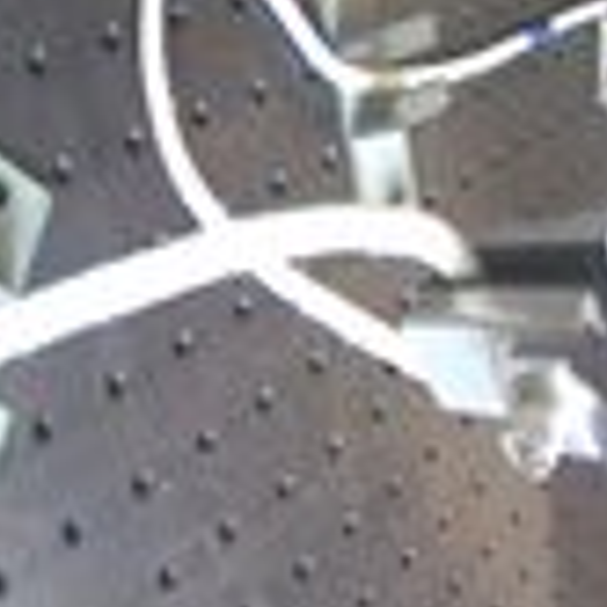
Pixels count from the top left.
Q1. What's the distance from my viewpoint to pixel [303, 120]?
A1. Estimated at 269 millimeters.

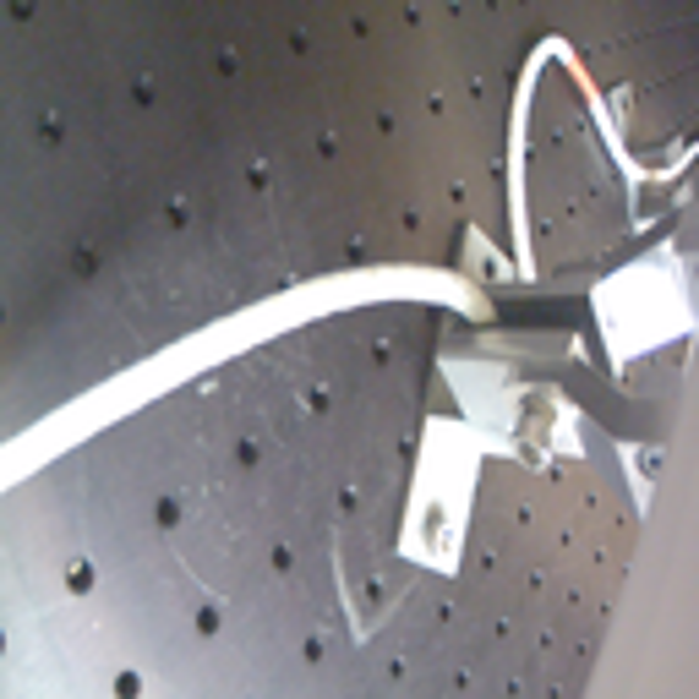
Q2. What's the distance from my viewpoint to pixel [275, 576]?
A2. Estimated at 150 millimeters.

